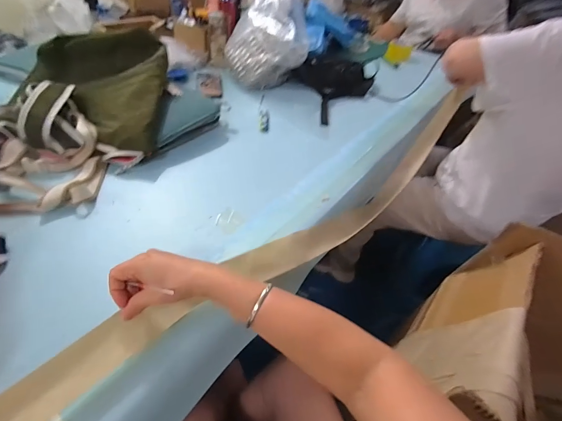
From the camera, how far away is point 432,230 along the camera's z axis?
1.003 metres

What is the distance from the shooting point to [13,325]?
1.249 feet

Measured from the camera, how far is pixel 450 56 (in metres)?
0.747

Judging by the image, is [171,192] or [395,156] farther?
[395,156]

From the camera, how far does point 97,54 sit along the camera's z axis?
28.22 inches

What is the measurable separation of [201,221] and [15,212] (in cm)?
31.1

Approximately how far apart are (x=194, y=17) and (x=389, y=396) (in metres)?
1.189

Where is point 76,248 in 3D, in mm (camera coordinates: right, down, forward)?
(-353, 66, 495)

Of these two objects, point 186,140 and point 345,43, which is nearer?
point 186,140

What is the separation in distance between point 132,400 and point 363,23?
239.1cm

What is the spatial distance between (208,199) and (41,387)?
1.355ft

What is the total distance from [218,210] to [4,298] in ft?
1.214

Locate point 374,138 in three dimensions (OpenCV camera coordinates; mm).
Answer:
(240, -186, 827)

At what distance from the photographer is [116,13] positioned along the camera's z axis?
178.9cm

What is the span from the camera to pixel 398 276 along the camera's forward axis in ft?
4.170

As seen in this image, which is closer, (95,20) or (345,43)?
(345,43)

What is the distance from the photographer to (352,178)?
0.716 metres

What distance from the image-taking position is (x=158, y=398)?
37.6 cm

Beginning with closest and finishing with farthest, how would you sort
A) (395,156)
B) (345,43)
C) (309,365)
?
(309,365)
(395,156)
(345,43)

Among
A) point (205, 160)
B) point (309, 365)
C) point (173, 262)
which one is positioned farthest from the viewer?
point (205, 160)

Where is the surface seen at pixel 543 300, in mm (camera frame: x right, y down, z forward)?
(538, 187, 666)

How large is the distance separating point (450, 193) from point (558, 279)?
36.1 cm

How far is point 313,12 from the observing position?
1198 millimetres
